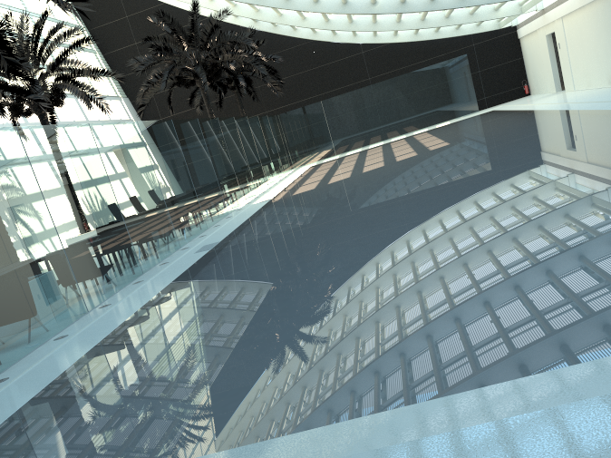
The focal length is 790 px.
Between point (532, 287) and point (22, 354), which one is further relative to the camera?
point (22, 354)

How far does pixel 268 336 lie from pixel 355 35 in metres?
35.0

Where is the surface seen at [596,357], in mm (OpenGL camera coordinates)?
(1509, -658, -4053)

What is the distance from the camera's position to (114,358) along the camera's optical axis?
7.76 m

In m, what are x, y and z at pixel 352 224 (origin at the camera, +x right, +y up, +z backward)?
(0.72, 0.05, -12.54)

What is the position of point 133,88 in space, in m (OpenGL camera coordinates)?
(-8.65, 6.87, -42.04)

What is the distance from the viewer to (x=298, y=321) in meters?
6.95

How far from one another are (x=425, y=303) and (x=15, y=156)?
6.71 meters

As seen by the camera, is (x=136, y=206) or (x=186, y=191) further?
(x=186, y=191)

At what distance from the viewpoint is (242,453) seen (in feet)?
13.6

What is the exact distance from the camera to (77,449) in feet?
16.8

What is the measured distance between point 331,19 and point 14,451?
3059 centimetres

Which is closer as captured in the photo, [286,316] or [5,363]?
[286,316]

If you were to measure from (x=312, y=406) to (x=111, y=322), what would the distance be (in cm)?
600

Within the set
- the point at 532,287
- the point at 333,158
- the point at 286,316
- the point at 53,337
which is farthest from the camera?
the point at 333,158

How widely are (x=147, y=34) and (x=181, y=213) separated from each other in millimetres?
25950

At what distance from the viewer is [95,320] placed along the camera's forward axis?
413 inches

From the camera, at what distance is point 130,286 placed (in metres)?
13.0

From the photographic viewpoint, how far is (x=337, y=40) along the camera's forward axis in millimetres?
40348

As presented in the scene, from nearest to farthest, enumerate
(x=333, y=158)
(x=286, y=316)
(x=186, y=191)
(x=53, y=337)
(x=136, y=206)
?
(x=286, y=316) < (x=53, y=337) < (x=136, y=206) < (x=186, y=191) < (x=333, y=158)

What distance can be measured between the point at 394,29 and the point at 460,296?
29.3m

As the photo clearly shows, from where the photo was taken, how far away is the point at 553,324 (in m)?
4.81

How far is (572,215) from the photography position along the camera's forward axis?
800 cm
